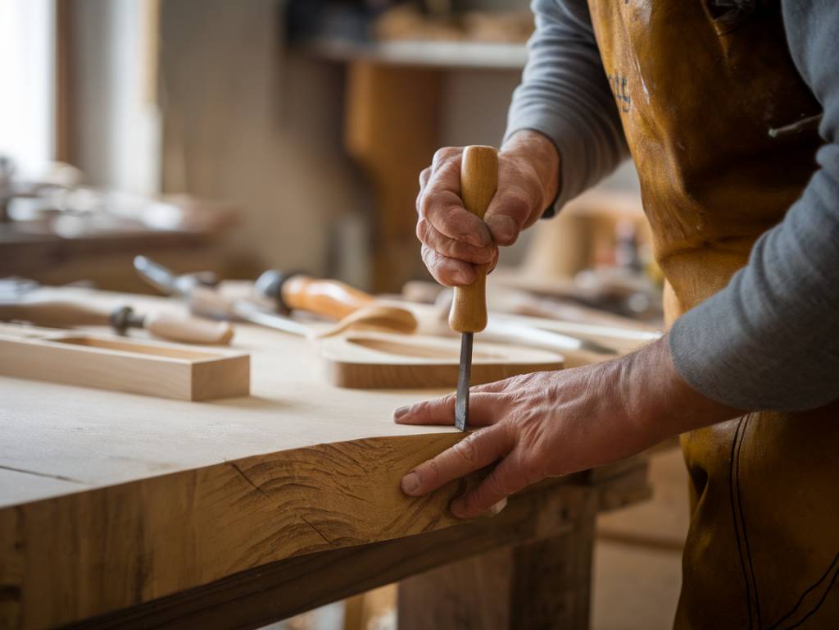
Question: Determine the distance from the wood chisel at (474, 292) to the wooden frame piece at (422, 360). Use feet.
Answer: Close to 0.7 feet.

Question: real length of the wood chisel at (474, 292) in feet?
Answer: Around 0.8 feet, longest side.

